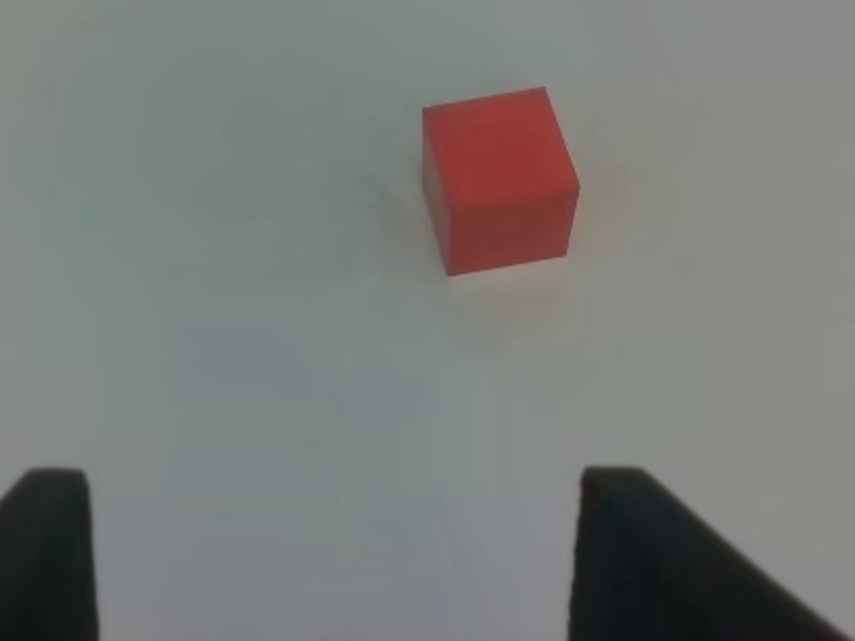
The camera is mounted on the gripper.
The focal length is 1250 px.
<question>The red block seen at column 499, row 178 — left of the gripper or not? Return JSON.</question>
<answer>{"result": false}</answer>
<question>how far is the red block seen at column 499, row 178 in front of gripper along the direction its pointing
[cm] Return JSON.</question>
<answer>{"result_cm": 23.5}</answer>
